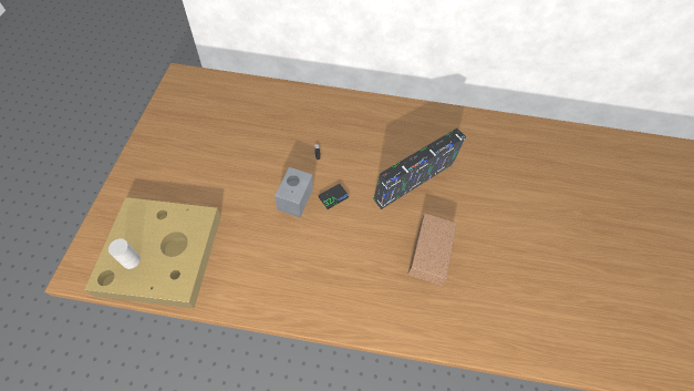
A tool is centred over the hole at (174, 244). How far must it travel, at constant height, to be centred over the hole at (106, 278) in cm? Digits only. 12.5
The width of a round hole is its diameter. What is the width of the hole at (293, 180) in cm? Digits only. 2.6
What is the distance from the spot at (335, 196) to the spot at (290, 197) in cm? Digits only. 11.1
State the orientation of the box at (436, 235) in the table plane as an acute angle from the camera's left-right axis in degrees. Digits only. 72
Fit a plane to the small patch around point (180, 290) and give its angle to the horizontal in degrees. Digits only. 0
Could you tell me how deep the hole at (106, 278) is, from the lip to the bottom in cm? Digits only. 2.4
